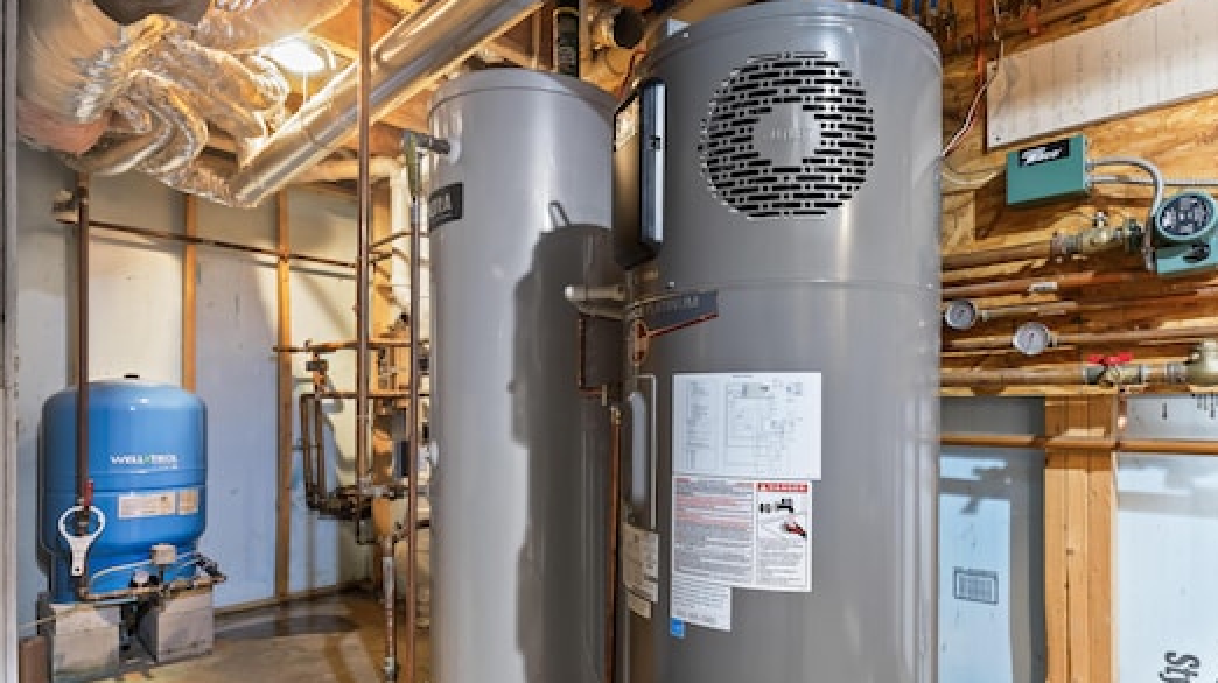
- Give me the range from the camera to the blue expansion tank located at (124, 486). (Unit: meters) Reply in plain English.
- About 2.94 metres from the camera.
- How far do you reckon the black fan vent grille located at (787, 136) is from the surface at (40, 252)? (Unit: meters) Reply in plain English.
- I get 3.15 metres.
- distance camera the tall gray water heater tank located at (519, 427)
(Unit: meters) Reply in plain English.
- Estimated at 1.92 metres.
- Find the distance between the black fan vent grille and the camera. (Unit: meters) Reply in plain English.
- The camera is 1.22 metres from the black fan vent grille.
